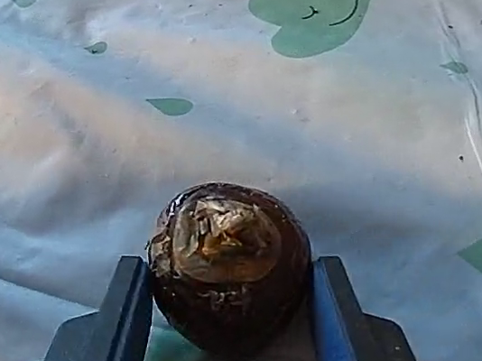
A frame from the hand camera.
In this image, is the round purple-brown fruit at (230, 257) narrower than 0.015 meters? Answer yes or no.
No.
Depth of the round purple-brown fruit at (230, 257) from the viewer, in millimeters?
Approximately 110 millimeters.
